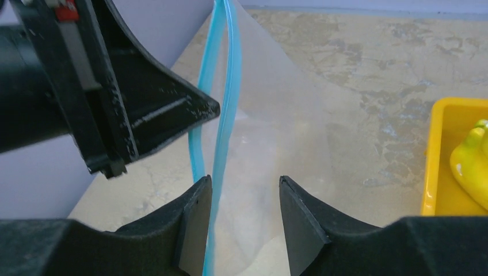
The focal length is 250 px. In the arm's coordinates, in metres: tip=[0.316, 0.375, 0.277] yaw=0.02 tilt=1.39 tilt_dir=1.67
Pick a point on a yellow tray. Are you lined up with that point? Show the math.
Yellow tray: pixel (458, 112)
Spot straight below the gripper: (313, 250)
Offset right in the picture ≈ 0.211 m
Offset up in the picture ≈ 0.142 m
Picture right, in the arm's axes = (cos(yaw), sin(yaw)) = (cos(0.02), sin(0.02)) = (1.000, 0.020)
Picture up, in the arm's axes = (-sin(yaw), cos(yaw)) = (-0.020, 1.000)
Move = offset right * picture right + offset up * picture up = 0.211 * (1.000, 0.020) + 0.142 * (-0.020, 1.000) = (0.208, 0.146) m
New position = tip + move = (0.316, 0.375) + (0.208, 0.146) = (0.524, 0.521) m
Length of the move = sqrt(0.208^2 + 0.146^2) = 0.254 m
Lined up (within 0.02 m)? 0.254 >= 0.02, so no
